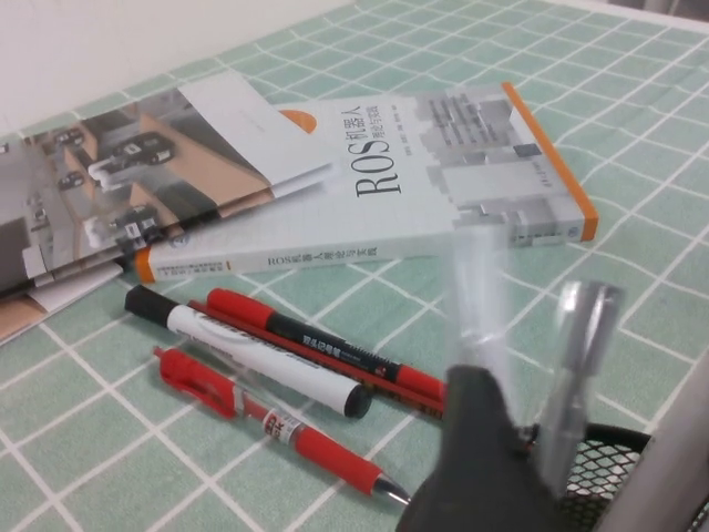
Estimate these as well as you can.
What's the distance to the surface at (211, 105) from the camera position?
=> 51.0cm.
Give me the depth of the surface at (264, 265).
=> 38.0cm or so.
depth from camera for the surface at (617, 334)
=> Approximately 32.6cm.
